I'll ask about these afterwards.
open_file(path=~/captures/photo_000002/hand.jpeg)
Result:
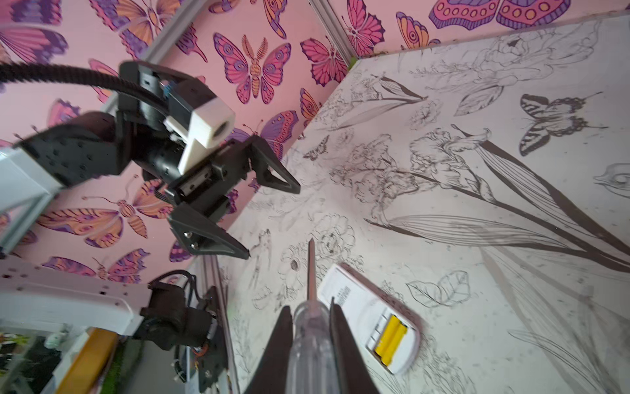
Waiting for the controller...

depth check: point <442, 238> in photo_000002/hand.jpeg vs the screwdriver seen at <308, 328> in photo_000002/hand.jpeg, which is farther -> point <442, 238> in photo_000002/hand.jpeg
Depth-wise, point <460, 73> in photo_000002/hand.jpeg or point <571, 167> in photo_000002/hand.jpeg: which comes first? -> point <571, 167> in photo_000002/hand.jpeg
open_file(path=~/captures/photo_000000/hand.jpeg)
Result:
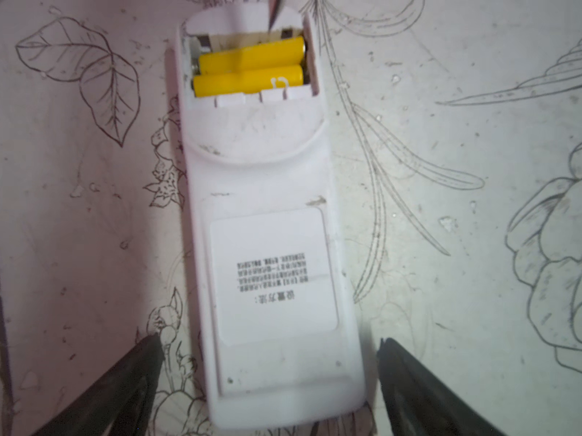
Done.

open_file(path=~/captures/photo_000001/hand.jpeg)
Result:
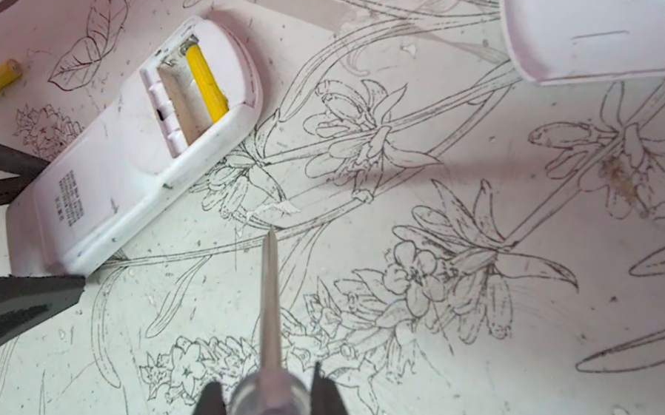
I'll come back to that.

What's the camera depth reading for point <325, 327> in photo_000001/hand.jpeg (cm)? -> 19.1 centimetres
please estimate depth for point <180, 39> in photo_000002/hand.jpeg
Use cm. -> 54.4 centimetres
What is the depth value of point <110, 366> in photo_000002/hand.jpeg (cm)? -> 62.1 centimetres
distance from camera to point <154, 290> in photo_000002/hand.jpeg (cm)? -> 40.6 centimetres
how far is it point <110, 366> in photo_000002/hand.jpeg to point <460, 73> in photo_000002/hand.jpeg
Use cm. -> 107.9 centimetres
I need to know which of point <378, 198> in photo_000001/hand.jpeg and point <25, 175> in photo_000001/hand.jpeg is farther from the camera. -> point <25, 175> in photo_000001/hand.jpeg
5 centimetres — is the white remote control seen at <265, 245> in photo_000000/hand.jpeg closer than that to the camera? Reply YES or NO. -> NO
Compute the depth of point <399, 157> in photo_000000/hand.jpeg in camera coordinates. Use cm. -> 11.3 centimetres
